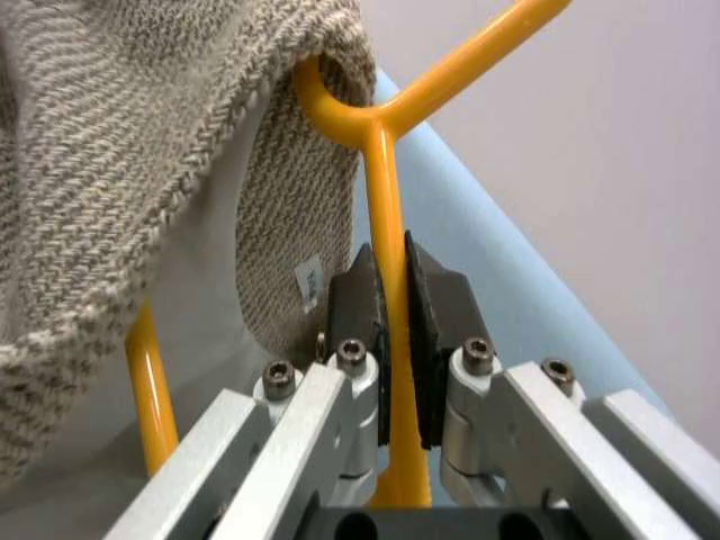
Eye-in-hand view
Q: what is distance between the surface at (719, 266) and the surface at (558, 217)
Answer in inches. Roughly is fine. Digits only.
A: 8
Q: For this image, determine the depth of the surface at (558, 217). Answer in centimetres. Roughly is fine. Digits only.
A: 60
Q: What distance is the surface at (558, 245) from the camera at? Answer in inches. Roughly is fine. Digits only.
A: 24
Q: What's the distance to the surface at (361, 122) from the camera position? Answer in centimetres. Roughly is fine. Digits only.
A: 13
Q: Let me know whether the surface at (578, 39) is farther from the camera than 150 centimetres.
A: no
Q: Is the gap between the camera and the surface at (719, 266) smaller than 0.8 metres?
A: yes
